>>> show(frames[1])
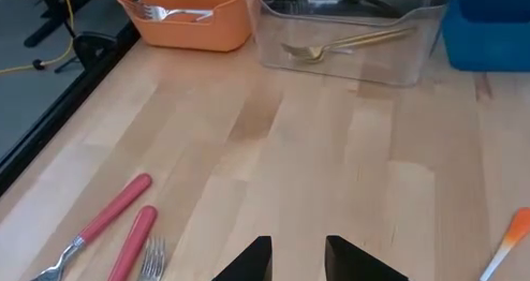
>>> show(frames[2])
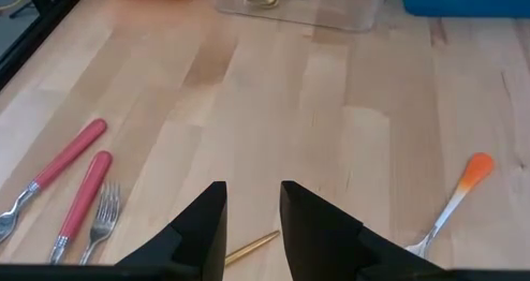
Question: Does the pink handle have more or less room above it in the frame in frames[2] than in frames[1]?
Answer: less

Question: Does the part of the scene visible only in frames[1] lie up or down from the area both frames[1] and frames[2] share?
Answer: up

